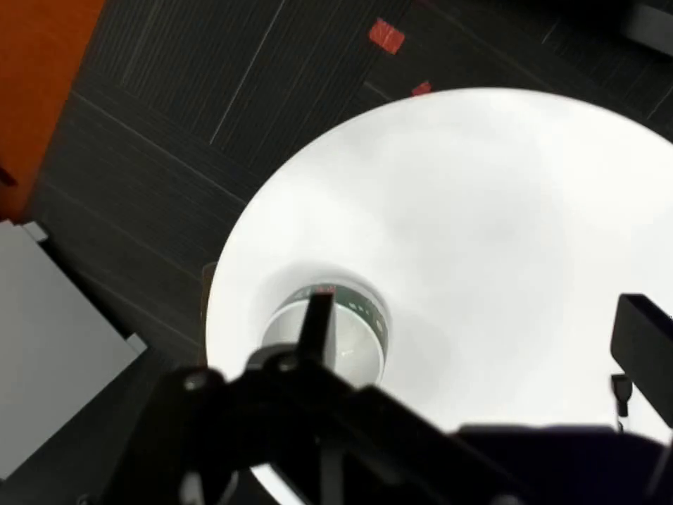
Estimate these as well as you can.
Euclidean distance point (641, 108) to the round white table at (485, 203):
72.7cm
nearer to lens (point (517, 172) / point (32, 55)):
Point (517, 172)
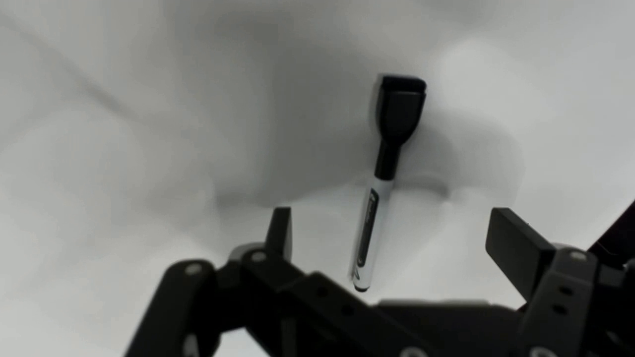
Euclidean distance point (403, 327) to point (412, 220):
12.4cm
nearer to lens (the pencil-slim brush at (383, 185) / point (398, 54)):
Point (398, 54)
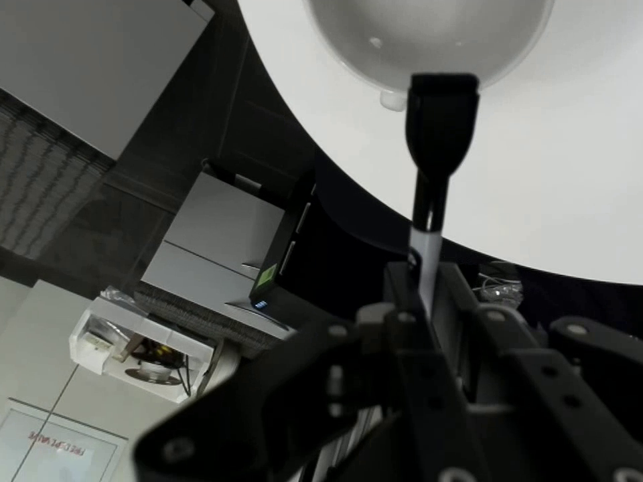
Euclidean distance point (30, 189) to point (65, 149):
25.7cm
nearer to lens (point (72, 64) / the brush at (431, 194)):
The brush at (431, 194)
